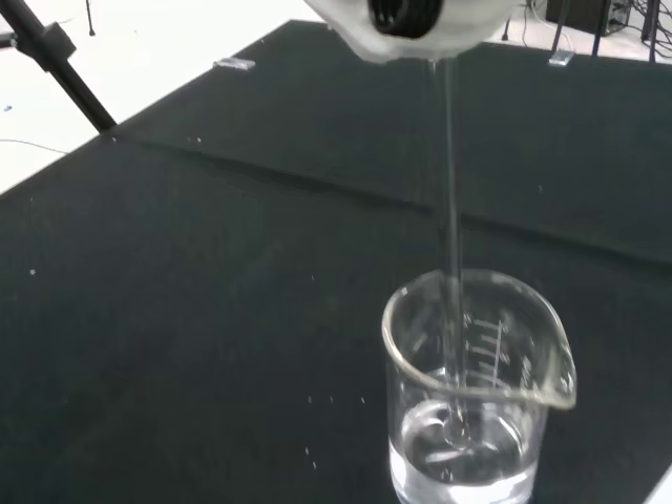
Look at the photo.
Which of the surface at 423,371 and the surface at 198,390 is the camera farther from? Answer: The surface at 198,390
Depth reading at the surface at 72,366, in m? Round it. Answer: 0.37 metres
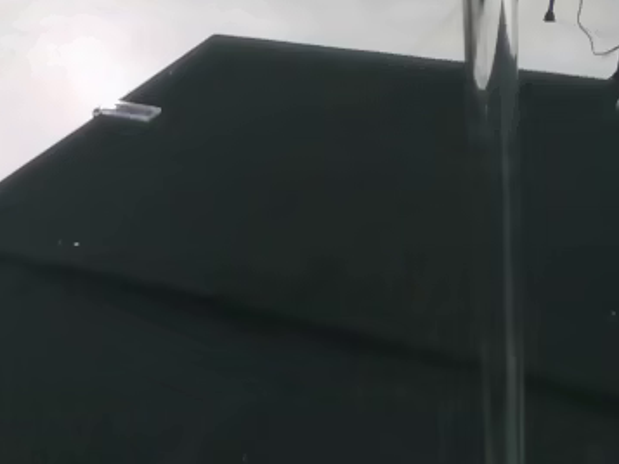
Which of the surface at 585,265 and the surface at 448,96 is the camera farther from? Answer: The surface at 448,96
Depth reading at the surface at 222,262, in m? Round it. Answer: 0.58 metres
